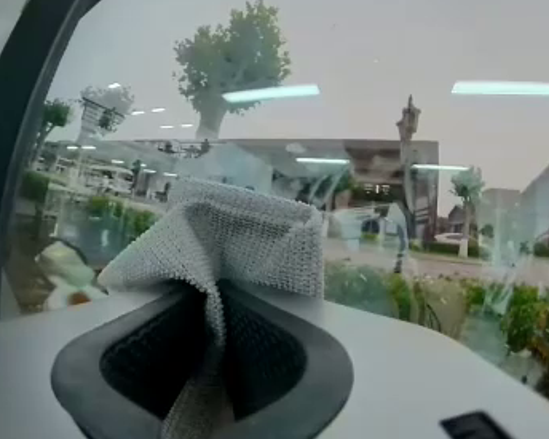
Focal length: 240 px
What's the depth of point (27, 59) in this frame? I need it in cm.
Around 31.8cm.
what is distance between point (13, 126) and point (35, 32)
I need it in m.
0.275m
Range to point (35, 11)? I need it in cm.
Estimated at 27.7cm.
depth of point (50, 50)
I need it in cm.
Somewhere near 35.9cm.
